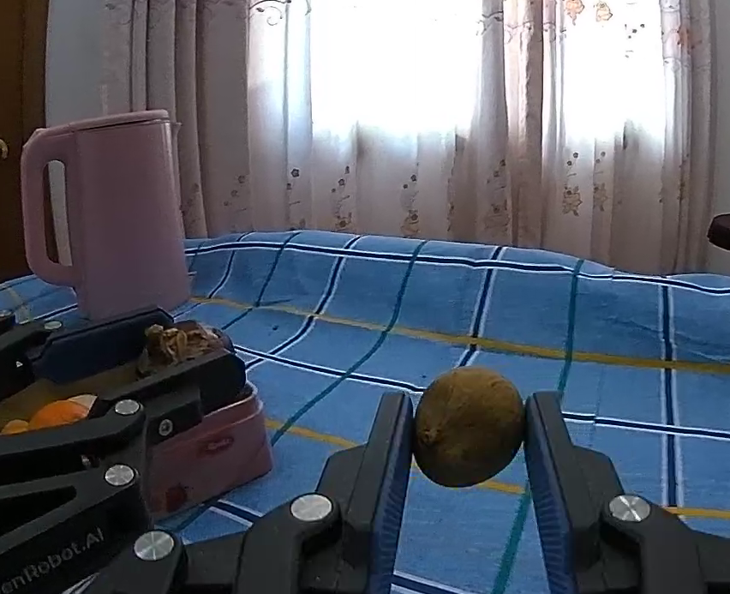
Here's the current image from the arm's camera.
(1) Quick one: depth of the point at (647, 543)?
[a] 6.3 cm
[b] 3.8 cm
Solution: [a]
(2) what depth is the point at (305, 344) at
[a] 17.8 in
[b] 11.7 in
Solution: [a]
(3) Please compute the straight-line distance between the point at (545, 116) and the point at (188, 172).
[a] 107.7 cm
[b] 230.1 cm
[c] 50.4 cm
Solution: [a]
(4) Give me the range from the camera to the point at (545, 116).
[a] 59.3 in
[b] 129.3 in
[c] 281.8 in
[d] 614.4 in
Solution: [a]
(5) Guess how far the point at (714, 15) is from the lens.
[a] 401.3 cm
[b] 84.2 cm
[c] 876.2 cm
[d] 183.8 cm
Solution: [d]
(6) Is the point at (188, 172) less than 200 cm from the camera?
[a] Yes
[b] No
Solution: [a]
